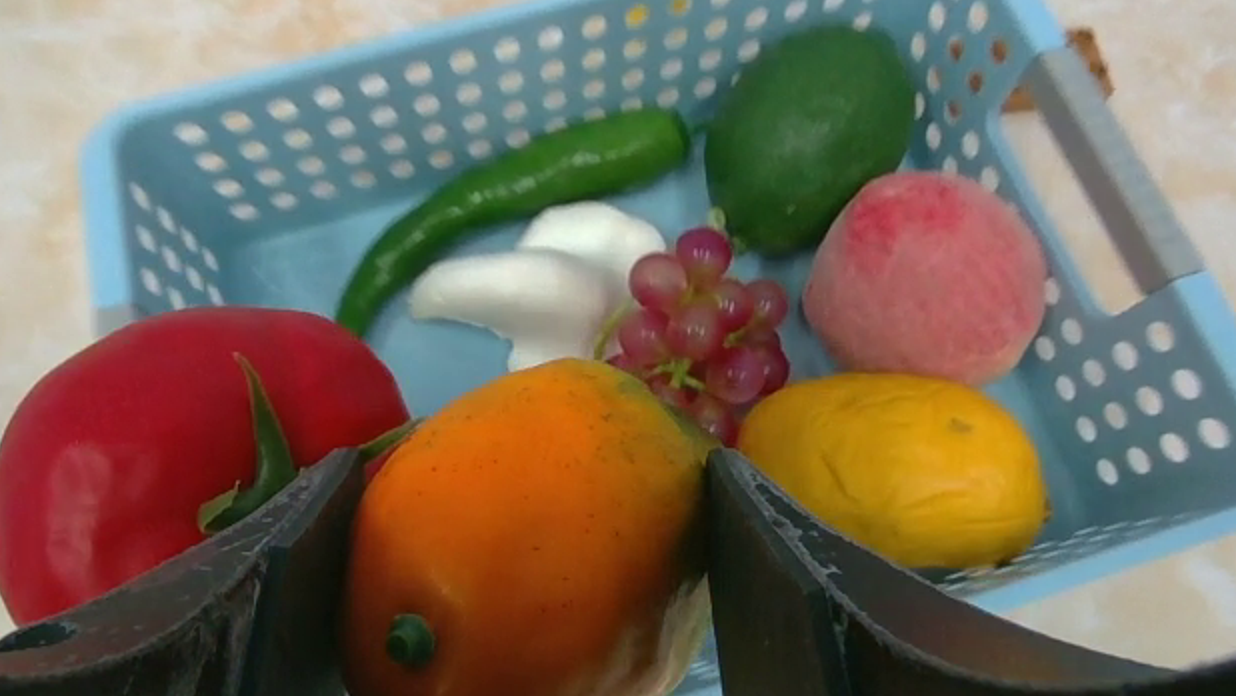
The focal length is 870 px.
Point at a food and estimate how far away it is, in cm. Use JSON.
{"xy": [523, 623], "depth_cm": 10.6}
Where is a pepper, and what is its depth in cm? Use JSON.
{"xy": [607, 155], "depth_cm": 31.7}
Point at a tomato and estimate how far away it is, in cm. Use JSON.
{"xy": [129, 443], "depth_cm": 13.8}
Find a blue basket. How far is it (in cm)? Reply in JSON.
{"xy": [253, 173], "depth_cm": 29.5}
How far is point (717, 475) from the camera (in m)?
0.131
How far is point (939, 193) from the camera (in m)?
0.256
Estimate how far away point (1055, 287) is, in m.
0.276
